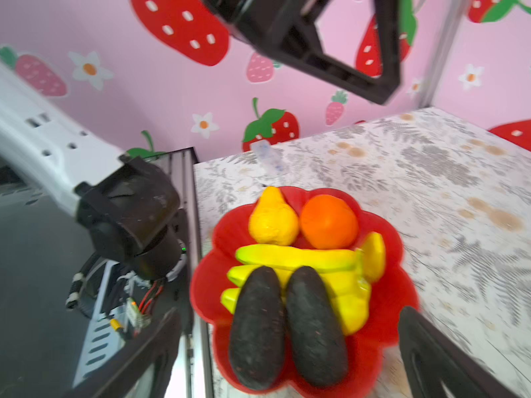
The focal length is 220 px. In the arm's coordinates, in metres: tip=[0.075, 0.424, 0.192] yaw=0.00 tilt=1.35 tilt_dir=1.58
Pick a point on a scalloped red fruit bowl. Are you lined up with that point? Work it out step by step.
Scalloped red fruit bowl: at (394, 275)
Where the gripper would land if lowered straight down: below the image
Offset right in the image ~ 0.116 m
Offset up in the image ~ 0.098 m
Image right, in the arm's axes = (cos(yaw), sin(yaw)) = (cos(0.00), sin(0.00)) = (1.000, 0.000)
Image up, in the arm's axes = (-sin(yaw), cos(yaw)) = (0.000, 1.000)
Move = offset right * image right + offset up * image up = 0.116 * (1.000, 0.000) + 0.098 * (0.000, 1.000) = (0.116, 0.098) m
Target = tip + move = (0.075, 0.424) + (0.116, 0.098) = (0.191, 0.522) m
Distance to move = sqrt(0.116**2 + 0.098**2) = 0.152 m
Lined up (within 0.02 m)? 0.152 >= 0.02, so no
